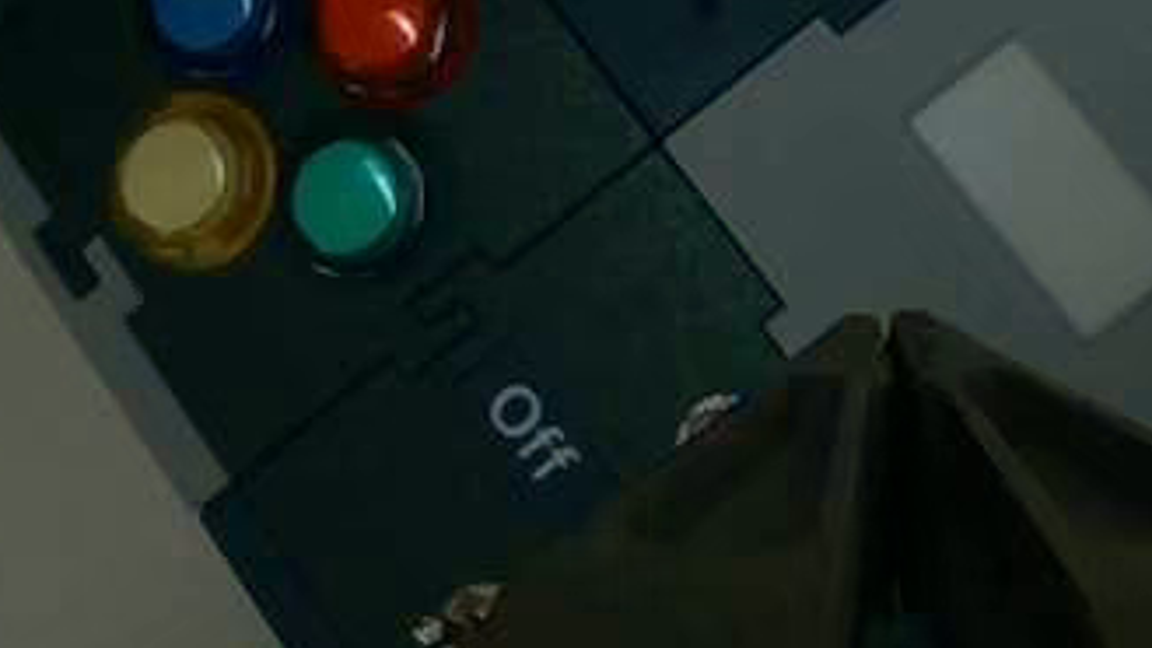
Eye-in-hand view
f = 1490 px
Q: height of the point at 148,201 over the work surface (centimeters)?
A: about 9.3 cm
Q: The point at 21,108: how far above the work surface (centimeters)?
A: about 8.5 cm
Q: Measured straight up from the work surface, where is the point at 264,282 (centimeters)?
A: about 8.6 cm
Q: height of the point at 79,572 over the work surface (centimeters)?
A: about 0.0 cm
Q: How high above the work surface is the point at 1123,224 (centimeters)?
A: about 8.5 cm
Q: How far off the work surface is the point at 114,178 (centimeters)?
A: about 9.3 cm
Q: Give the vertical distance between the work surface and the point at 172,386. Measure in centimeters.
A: about 8.5 cm
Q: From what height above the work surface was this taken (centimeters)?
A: about 34.9 cm
